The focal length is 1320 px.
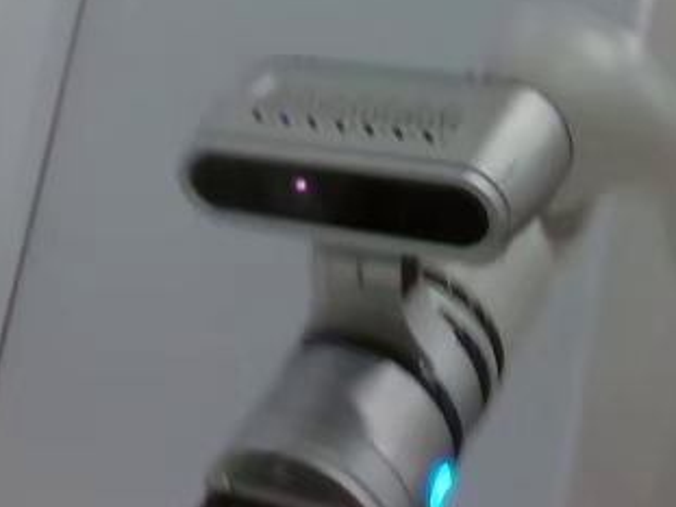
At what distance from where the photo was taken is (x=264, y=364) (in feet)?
2.823

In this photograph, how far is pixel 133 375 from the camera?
0.885 m

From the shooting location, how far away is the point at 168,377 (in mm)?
878

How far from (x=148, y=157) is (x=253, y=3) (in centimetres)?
12.9

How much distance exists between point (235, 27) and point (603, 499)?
1010 mm

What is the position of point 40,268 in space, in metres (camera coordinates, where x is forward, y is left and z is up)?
(0.920, 0.205, -0.010)

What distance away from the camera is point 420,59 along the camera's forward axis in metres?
0.865

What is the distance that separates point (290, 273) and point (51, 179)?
7.55 inches

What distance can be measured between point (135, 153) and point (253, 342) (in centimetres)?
16.1

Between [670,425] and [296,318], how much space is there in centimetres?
96.4

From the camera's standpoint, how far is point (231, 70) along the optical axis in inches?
35.57

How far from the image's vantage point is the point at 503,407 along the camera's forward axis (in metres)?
0.809

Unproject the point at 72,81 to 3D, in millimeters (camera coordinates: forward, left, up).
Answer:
(938, 188, 122)

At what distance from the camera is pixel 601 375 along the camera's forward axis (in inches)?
67.83

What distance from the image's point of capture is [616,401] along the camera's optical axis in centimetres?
171.4

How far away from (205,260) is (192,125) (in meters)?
0.094

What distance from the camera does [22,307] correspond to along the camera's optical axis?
91.7cm

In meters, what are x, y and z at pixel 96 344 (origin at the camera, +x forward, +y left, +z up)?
(0.897, 0.161, -0.061)
